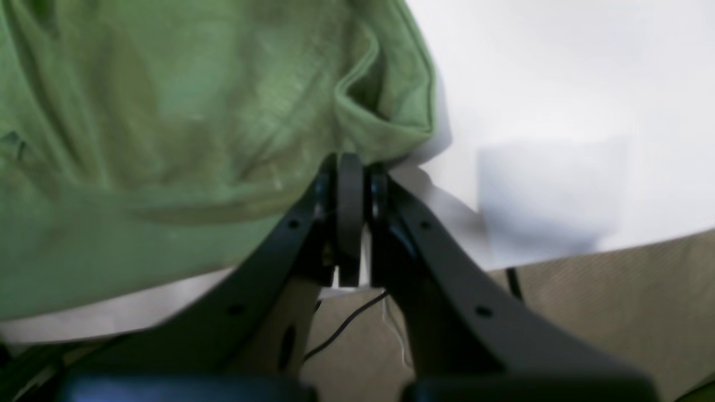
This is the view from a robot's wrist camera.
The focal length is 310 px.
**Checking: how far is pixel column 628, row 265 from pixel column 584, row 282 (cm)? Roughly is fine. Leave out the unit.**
11

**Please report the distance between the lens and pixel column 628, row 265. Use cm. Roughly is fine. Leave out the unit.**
77

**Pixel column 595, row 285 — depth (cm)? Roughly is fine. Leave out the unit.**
81

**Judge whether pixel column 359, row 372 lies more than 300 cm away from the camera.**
nope

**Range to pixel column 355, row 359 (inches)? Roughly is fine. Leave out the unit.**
45

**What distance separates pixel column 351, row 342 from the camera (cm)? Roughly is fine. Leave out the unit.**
113

